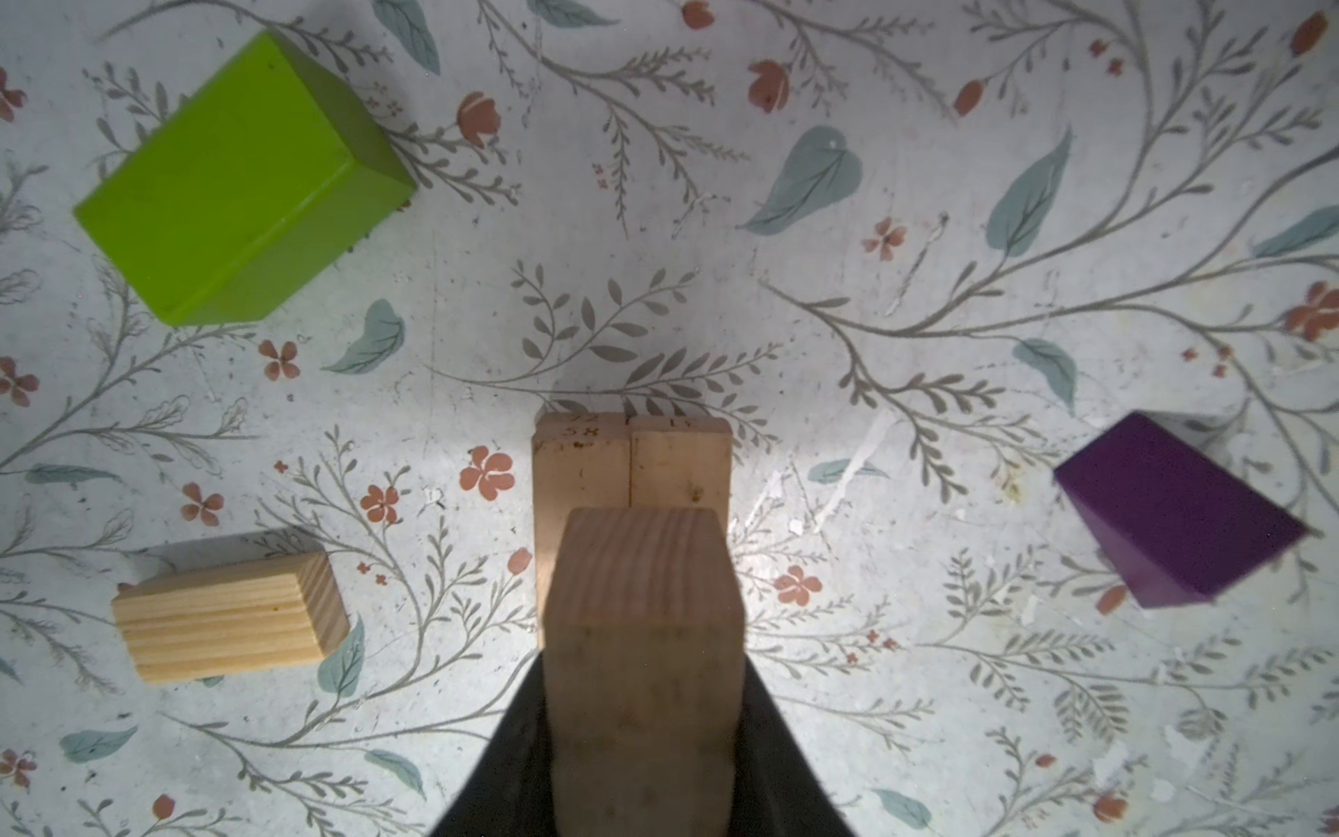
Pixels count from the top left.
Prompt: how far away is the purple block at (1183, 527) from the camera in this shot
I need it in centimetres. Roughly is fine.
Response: 13

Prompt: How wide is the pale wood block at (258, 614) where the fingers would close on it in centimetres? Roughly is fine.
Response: 3

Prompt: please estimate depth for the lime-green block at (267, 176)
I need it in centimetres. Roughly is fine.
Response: 10

